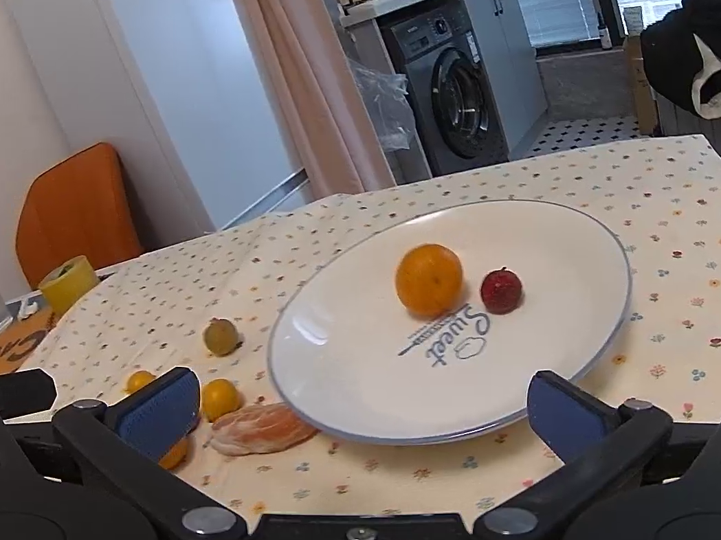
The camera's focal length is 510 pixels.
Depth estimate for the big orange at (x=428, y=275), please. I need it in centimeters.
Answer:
About 30.9 cm
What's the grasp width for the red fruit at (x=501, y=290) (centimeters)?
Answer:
About 2.5 cm
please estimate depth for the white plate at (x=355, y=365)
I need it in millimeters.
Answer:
About 298 mm
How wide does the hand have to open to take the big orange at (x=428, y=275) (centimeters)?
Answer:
About 4.1 cm
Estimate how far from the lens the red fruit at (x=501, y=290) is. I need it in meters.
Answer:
About 0.287 m
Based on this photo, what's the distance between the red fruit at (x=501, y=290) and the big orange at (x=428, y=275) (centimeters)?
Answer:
About 4.6 cm
